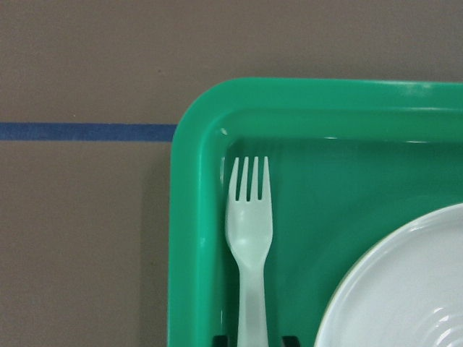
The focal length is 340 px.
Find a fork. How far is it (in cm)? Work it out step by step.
Pixel: (249, 238)
Endpoints: (231, 251), (268, 251)
Size in the image = 268 - 231 = 37 px
Physical size: about 1.9 cm
Depth = focal length * physical size / size in the image = 340 * 1.9 / 37 = 17.5 cm
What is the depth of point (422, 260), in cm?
17.7
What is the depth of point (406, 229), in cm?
17.0
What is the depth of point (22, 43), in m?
0.188
